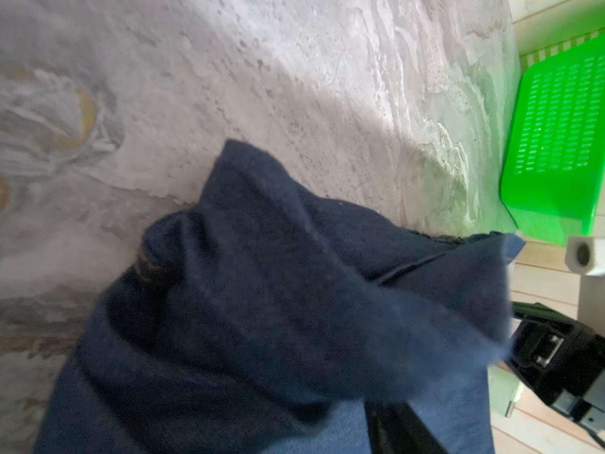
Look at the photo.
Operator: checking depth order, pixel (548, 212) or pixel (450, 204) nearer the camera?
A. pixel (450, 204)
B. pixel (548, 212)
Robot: A
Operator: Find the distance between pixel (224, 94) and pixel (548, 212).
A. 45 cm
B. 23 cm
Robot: A
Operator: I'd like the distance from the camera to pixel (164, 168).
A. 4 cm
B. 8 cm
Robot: B
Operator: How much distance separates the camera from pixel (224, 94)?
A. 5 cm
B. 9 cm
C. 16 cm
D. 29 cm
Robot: B
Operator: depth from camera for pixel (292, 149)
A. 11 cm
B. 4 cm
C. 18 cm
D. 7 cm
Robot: A
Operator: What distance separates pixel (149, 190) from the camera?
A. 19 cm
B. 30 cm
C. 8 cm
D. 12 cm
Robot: C
